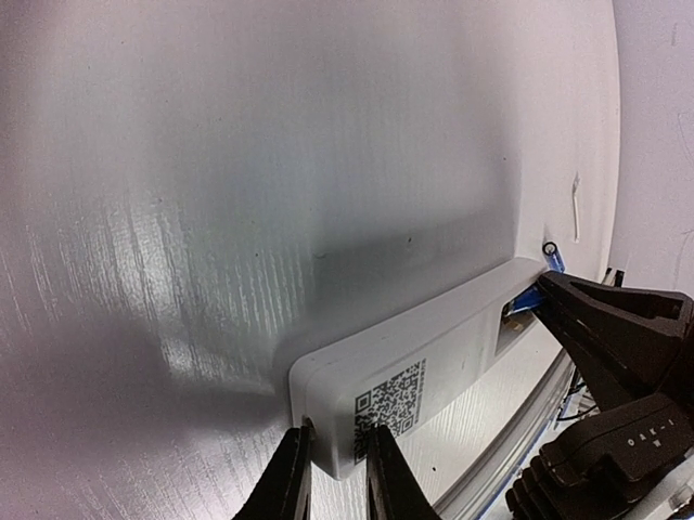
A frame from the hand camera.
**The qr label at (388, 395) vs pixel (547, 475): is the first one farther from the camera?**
yes

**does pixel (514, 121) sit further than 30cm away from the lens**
no

